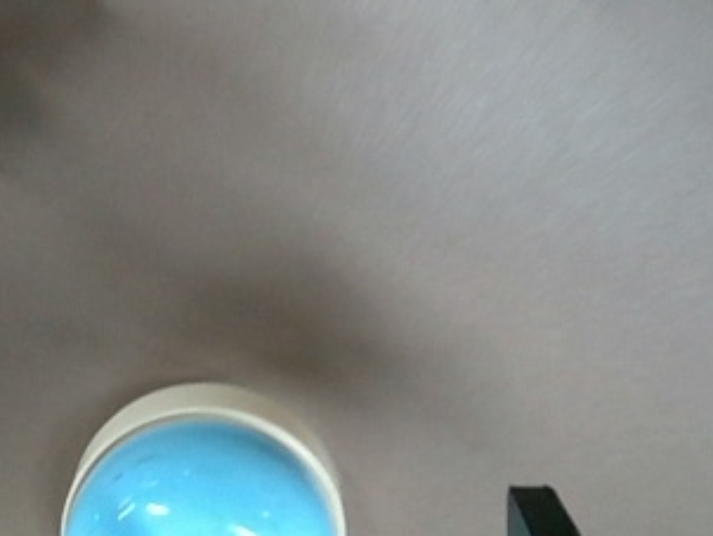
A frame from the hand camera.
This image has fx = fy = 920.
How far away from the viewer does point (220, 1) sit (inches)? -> 7.4
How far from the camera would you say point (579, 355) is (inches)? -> 8.5
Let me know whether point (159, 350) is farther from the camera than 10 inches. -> No.
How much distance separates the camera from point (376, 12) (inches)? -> 7.5
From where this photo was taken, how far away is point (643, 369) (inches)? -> 8.6
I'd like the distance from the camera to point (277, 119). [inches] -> 7.7
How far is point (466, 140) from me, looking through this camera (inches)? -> 7.9
